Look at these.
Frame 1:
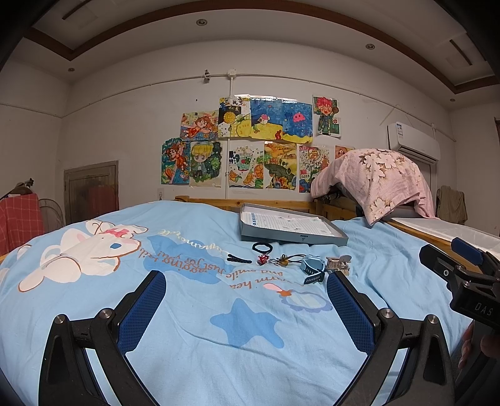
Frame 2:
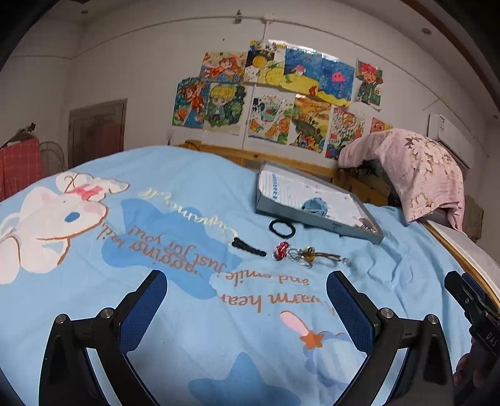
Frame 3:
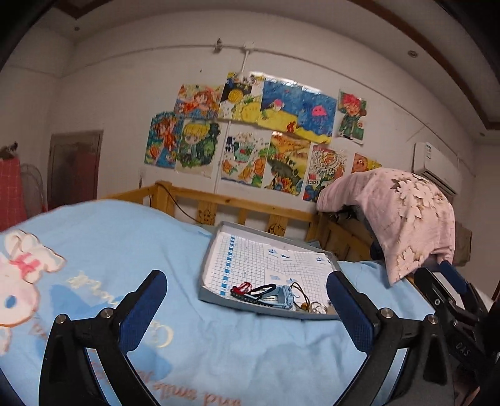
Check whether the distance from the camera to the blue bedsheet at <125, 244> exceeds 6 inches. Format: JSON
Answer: {"estimate": true}
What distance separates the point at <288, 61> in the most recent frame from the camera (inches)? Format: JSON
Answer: {"estimate_in": 38.1}
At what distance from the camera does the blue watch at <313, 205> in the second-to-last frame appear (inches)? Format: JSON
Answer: {"estimate_in": 16.5}
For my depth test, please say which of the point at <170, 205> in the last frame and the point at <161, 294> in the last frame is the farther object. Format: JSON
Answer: {"estimate": "point at <170, 205> in the last frame"}
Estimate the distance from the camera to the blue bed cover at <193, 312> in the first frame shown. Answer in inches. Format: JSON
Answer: {"estimate_in": 9.0}
